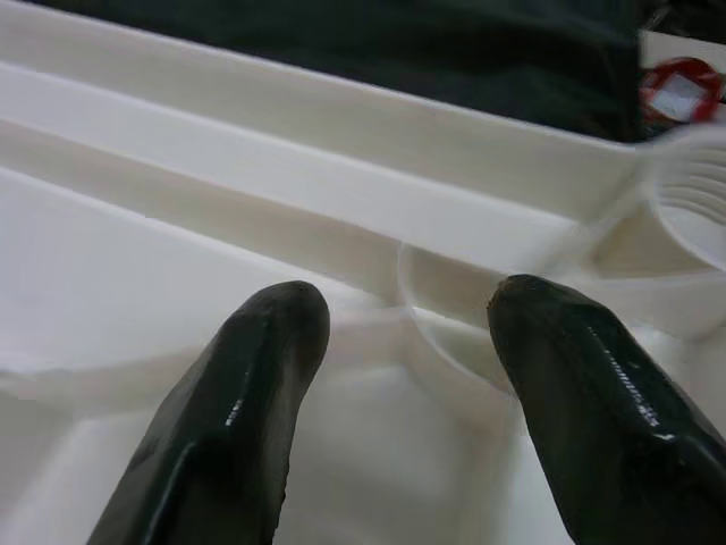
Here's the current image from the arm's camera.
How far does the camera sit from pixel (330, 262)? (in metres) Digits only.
0.140
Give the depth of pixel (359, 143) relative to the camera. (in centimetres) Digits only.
16.1
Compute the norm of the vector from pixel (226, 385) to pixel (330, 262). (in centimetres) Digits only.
8.1
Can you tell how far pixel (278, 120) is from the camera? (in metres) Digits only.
0.168
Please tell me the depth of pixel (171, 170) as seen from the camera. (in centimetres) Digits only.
15.5
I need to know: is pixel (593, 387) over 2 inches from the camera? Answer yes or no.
yes
